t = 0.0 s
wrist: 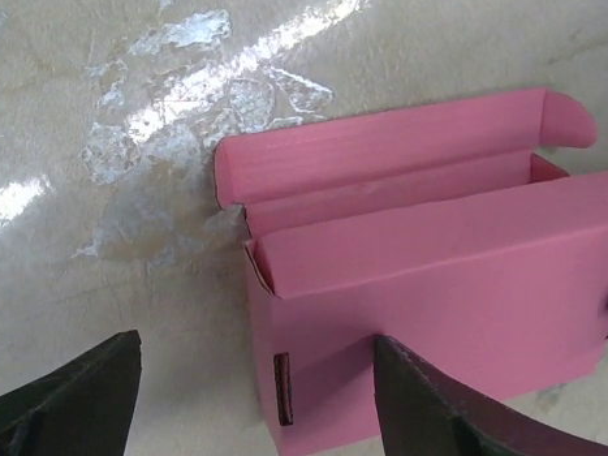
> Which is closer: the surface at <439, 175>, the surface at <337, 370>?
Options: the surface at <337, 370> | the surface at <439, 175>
the surface at <337, 370>
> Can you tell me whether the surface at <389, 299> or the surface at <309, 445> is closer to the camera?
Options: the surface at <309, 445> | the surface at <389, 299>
the surface at <389, 299>
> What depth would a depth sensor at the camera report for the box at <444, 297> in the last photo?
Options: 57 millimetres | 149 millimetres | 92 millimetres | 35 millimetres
149 millimetres
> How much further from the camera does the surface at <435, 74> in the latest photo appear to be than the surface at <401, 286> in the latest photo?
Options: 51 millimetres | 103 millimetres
51 millimetres
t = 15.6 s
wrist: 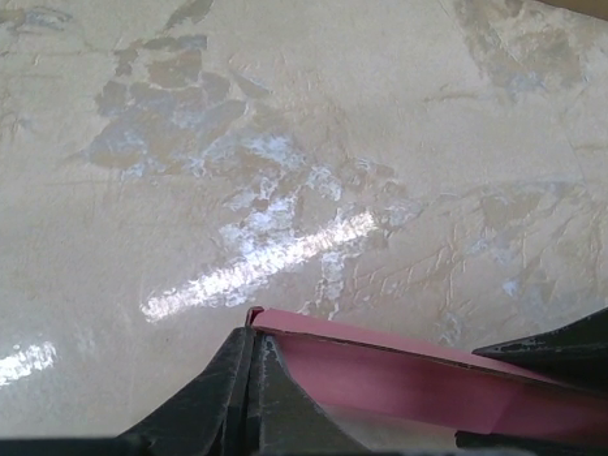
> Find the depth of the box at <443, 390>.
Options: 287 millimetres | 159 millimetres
159 millimetres
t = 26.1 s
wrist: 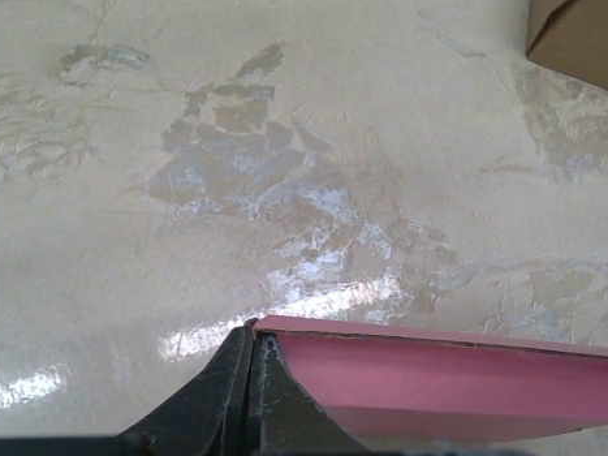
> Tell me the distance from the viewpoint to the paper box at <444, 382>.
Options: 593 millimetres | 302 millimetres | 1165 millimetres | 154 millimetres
154 millimetres
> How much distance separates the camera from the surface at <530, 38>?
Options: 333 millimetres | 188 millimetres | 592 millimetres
333 millimetres
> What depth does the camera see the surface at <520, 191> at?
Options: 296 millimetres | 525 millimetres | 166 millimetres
296 millimetres
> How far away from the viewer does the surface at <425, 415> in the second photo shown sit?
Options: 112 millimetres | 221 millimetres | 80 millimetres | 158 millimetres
158 millimetres
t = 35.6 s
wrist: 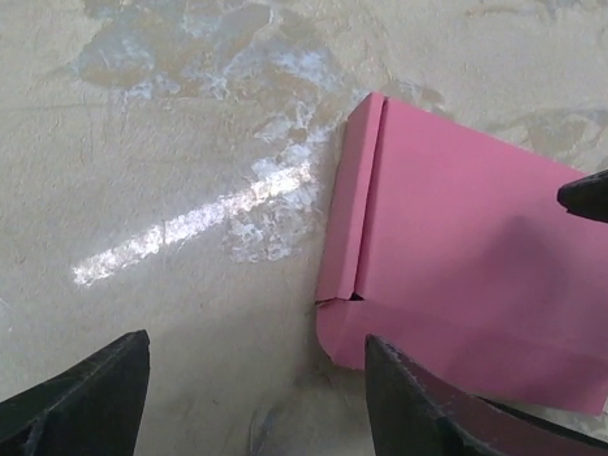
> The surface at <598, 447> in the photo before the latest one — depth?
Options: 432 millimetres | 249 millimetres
249 millimetres
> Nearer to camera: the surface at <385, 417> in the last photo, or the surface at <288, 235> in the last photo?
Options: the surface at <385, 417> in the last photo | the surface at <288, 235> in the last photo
the surface at <385, 417> in the last photo
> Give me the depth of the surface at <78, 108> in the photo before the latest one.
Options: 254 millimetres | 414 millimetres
254 millimetres
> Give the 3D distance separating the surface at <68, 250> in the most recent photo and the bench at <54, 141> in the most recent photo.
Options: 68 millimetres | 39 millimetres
39 millimetres
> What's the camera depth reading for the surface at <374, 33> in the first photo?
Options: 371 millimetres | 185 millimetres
185 millimetres
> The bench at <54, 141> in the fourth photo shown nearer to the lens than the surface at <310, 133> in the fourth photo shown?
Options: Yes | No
Yes
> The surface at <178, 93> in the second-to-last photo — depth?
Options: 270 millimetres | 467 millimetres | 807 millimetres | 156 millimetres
270 millimetres
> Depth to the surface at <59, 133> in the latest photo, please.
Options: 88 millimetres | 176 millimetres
176 millimetres
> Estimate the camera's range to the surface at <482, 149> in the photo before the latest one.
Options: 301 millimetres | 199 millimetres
301 millimetres
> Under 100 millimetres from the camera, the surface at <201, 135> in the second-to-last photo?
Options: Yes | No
No
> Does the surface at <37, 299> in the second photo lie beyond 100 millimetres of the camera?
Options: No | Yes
Yes
